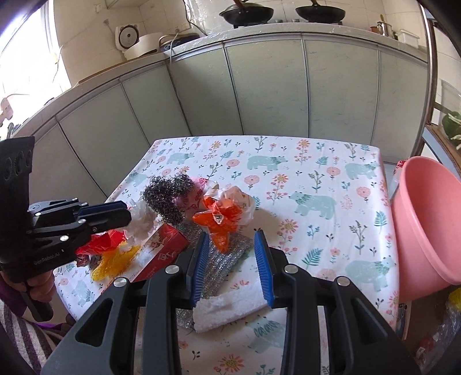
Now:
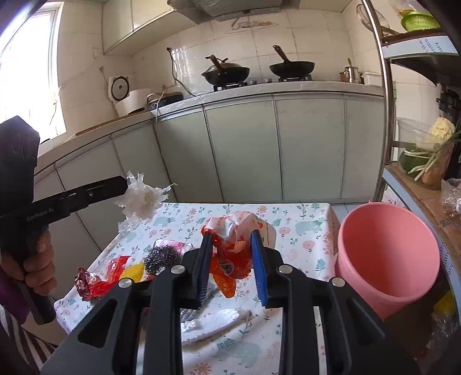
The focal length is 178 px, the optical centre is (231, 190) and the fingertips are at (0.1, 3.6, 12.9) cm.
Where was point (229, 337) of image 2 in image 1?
[271, 319]
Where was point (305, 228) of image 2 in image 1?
[356, 172]
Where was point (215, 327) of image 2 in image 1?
[253, 305]
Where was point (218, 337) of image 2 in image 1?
[256, 319]
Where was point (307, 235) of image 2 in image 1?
[360, 180]
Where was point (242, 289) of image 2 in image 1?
[286, 246]
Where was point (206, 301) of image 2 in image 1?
[237, 264]
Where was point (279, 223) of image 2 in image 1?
[326, 162]
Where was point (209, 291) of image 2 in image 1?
[241, 248]
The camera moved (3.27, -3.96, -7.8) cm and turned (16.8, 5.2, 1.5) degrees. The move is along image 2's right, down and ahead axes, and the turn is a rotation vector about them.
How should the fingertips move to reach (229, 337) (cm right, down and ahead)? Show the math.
Same point in image 1: (271, 319)
Lens distortion: too large to triangulate
Depth by eye ≈ 17.5 cm
Right of the camera ≈ -0.2 cm
Down from the camera ≈ 19.3 cm
From the fingertips = (right, down, depth) - fingertips = (-0.2, 19.3, 17.5) - (0.1, 3.6, 12.9) = (-0.3, 15.7, 4.6) cm
Between the fingers? no
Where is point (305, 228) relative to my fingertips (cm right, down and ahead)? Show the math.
Same point in image 1: (356, 172)
Lens distortion: too large to triangulate
Depth by eye ≈ 32.7 cm
Right of the camera ≈ 14.6 cm
Down from the camera ≈ 7.6 cm
From the fingertips = (right, down, depth) - fingertips = (14.6, 7.6, 32.7) - (0.1, 3.6, 12.9) = (14.5, 4.0, 19.8) cm
Between the fingers? no
